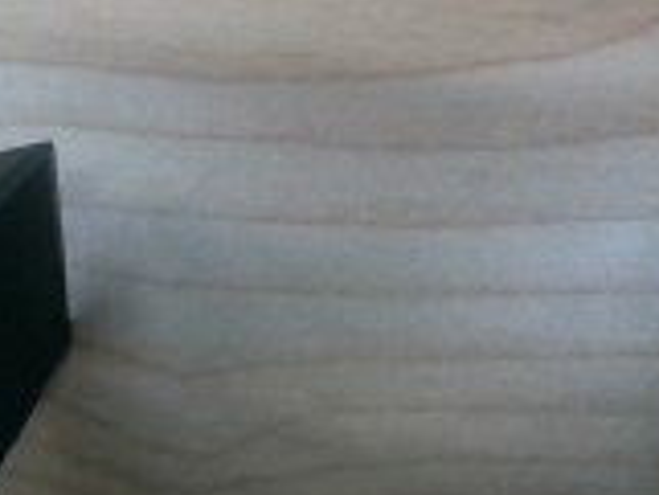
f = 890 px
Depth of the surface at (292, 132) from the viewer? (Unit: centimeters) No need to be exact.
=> 11 cm.
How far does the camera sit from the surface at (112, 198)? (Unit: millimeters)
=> Maybe 107 mm.
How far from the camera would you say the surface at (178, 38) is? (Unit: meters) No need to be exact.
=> It's 0.12 m away.
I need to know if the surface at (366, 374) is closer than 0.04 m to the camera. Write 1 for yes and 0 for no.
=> 0
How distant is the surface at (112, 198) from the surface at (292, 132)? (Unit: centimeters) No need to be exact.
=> Best guess: 2 cm.
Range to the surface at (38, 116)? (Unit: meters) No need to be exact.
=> 0.11 m, roughly.
